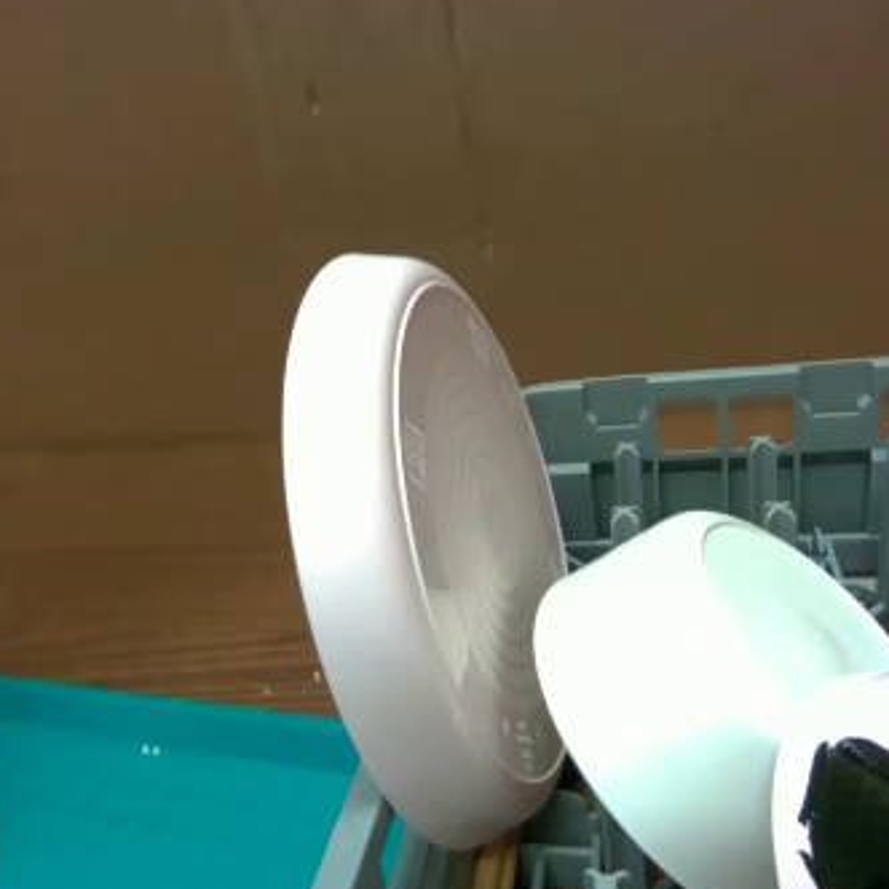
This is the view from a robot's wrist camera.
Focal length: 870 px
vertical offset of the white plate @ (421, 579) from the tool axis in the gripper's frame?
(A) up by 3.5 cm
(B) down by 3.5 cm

(B) down by 3.5 cm

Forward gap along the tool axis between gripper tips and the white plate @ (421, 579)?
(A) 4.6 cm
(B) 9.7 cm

(B) 9.7 cm

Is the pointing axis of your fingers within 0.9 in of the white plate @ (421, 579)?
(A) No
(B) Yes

(A) No

